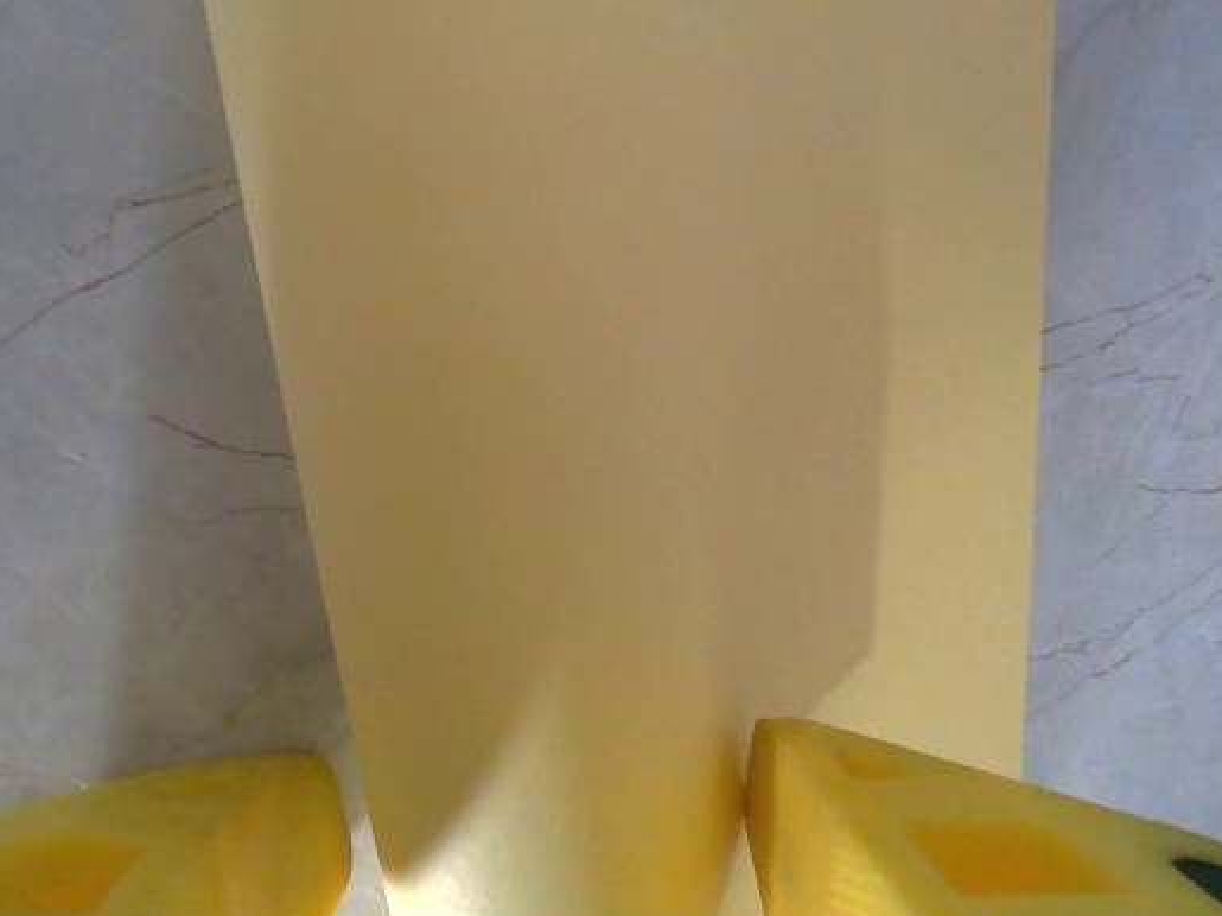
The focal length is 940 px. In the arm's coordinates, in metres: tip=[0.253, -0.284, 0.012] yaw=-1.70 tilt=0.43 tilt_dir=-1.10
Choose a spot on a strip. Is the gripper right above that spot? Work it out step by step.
Strip: pixel (644, 321)
Spot straight below the gripper: (521, 770)
Offset right in the picture ~ 0.011 m
Offset up in the picture ~ 0.045 m
Picture right, in the arm's axes = (cos(yaw), sin(yaw)) = (cos(-1.70), sin(-1.70)) = (-0.129, -0.992)
Picture up, in the arm's axes = (-sin(yaw), cos(yaw)) = (0.992, -0.129)
Move = offset right * picture right + offset up * picture up = 0.011 * (-0.129, -0.992) + 0.045 * (0.992, -0.129) = (0.043, -0.017) m
New position = tip + move = (0.253, -0.284) + (0.043, -0.017) = (0.296, -0.301) m
Distance to move = sqrt(0.043**2 + (-0.017)**2) = 0.046 m
Lined up (within 0.02 m)? 0.046 >= 0.02, so no
